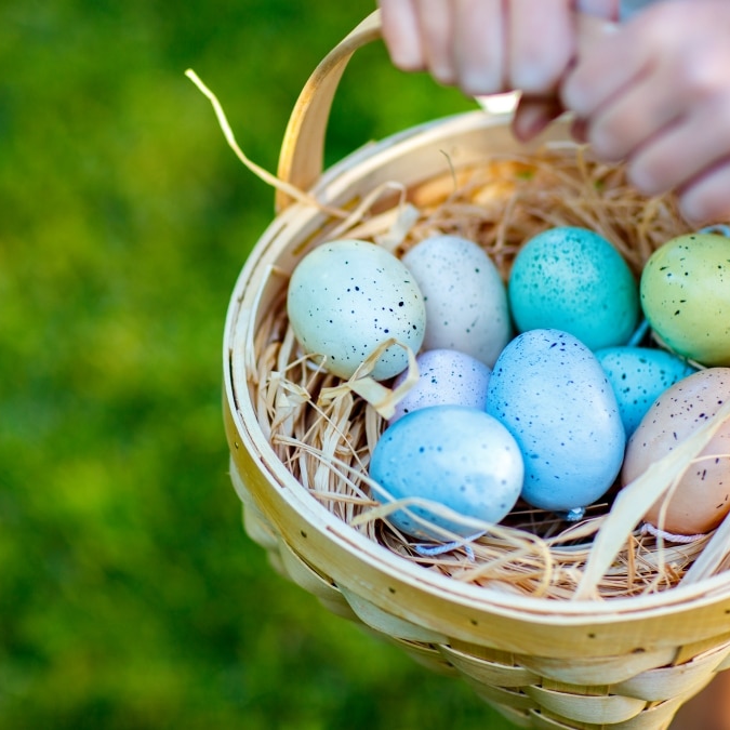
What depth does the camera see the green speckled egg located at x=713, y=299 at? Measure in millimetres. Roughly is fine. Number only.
579
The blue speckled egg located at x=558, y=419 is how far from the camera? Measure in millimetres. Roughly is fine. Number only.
563
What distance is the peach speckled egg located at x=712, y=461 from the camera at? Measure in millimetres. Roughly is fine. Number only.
548
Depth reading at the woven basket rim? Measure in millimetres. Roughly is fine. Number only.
500
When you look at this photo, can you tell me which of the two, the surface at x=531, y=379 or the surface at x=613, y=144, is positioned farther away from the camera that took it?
surface at x=531, y=379
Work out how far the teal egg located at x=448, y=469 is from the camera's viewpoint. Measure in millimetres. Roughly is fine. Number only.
545
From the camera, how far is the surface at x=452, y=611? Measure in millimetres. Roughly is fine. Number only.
499
